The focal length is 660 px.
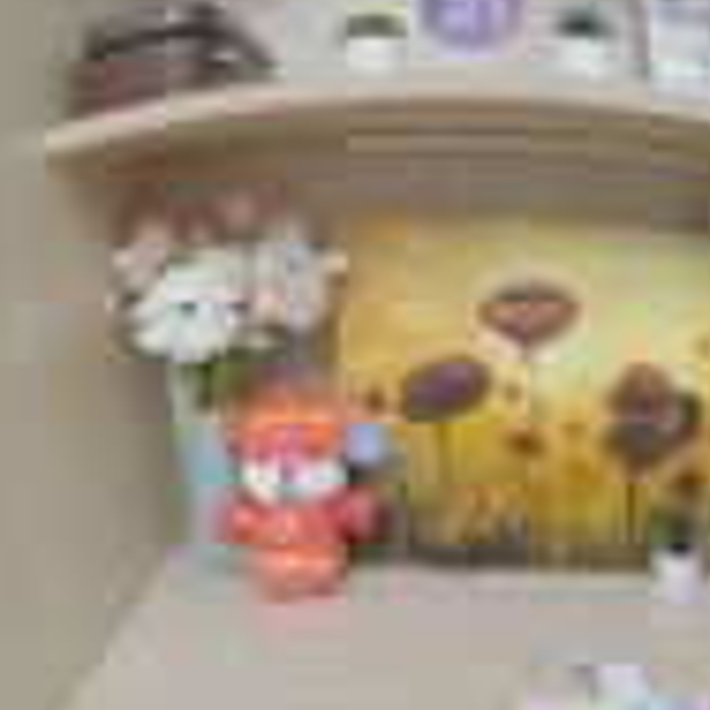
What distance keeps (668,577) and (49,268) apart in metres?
0.714

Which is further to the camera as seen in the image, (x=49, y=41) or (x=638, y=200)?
(x=638, y=200)

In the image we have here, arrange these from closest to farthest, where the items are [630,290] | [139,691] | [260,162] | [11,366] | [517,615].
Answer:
[11,366]
[139,691]
[517,615]
[630,290]
[260,162]

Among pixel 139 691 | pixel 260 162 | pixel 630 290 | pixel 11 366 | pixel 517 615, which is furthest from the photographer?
pixel 260 162

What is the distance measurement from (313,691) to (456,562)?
0.252m

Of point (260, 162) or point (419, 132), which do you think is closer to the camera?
point (419, 132)

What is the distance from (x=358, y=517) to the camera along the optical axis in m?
0.695

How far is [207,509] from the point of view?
72.1cm

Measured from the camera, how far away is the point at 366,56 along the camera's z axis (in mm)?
575

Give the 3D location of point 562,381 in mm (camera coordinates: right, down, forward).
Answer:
(225, 22, 702)

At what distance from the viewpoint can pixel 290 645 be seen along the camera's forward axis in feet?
2.016

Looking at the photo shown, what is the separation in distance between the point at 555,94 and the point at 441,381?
0.350 m

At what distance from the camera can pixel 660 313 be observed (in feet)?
2.239

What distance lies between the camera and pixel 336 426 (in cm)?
70.5

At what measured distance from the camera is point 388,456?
0.718 meters

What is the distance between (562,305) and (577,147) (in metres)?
0.185

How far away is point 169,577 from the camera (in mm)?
761

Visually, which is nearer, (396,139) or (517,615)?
(517,615)

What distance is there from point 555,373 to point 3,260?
1.845 feet

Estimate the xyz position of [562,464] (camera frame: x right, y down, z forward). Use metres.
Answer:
(0.230, 0.115, 0.703)

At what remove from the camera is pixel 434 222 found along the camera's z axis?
0.725m

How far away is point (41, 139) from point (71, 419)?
0.279 metres

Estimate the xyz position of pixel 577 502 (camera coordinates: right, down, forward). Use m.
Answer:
(0.250, 0.158, 0.701)
